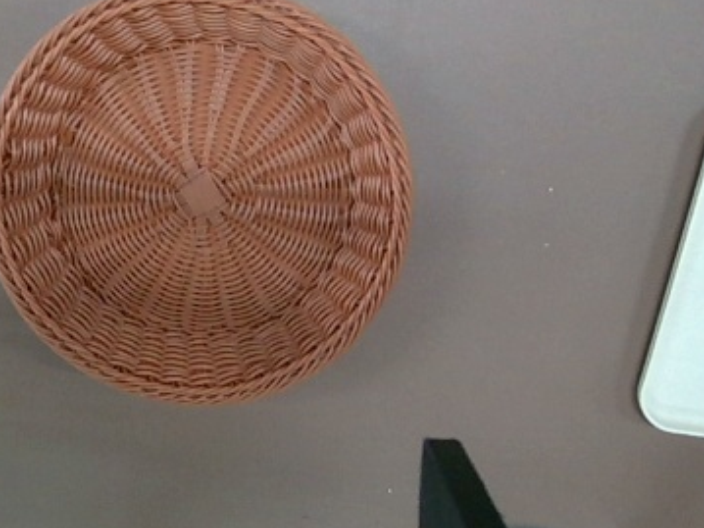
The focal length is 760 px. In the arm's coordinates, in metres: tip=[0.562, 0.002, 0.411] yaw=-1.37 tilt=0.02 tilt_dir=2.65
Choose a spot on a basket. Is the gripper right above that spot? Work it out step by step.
Basket: pixel (197, 175)
Where the gripper would land: (247, 179)
Offset right in the image ~ -0.037 m
Offset up in the image ~ 0.002 m
Image right, in the arm's axes = (cos(yaw), sin(yaw)) = (cos(-1.37), sin(-1.37)) = (0.199, -0.980)
Image up, in the arm's axes = (-sin(yaw), cos(yaw)) = (0.980, 0.199)
Move = offset right * image right + offset up * image up = -0.037 * (0.199, -0.980) + 0.002 * (0.980, 0.199) = (-0.005, 0.037) m
Target = tip + move = (0.562, 0.002) + (-0.005, 0.037) = (0.557, 0.039) m
Length of the move = sqrt((-0.005)**2 + 0.037**2) = 0.037 m
Lined up (within 0.02 m)? 0.037 >= 0.02, so no
